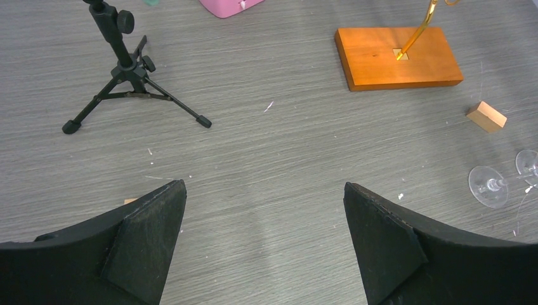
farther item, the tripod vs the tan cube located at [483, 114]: The tan cube.
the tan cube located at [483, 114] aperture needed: 4 cm.
